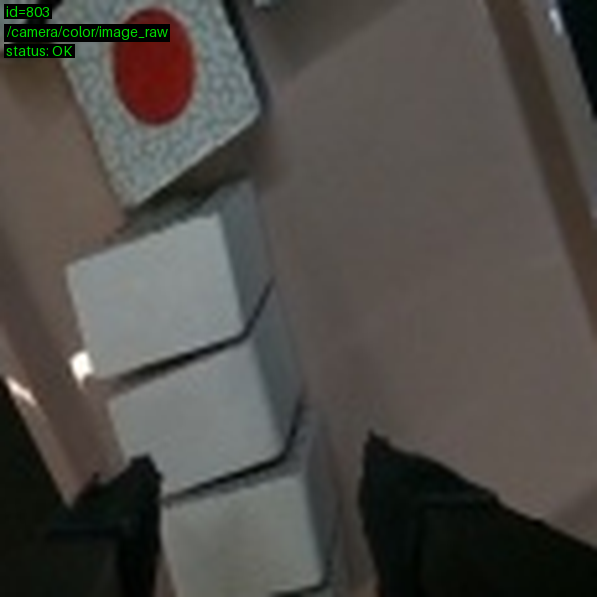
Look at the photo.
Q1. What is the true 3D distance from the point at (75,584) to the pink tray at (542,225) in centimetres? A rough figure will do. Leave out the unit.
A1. 15

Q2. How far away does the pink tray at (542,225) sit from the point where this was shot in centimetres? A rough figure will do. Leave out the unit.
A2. 21

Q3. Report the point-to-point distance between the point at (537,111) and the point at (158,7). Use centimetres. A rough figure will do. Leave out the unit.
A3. 9

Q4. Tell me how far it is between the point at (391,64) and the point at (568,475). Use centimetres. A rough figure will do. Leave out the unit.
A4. 9

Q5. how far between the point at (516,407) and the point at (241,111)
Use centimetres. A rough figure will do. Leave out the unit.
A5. 9

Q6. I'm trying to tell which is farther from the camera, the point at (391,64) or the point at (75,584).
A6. point at (391,64)

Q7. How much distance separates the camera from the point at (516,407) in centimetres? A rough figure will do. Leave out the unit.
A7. 22

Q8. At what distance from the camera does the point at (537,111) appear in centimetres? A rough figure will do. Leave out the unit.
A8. 20

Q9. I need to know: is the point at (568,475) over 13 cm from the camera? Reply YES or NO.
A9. YES

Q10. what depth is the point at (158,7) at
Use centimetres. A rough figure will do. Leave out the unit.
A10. 19

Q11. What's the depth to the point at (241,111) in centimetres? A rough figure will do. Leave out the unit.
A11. 19

